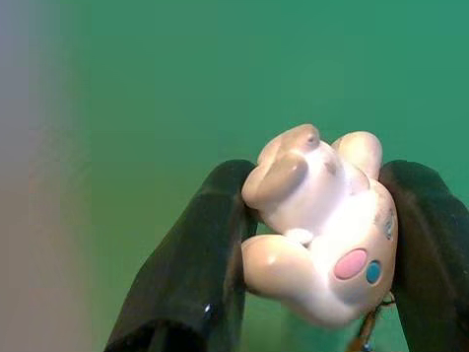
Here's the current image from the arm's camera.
width across the little white toy	25 millimeters.
the little white toy depth estimate	76 millimeters.
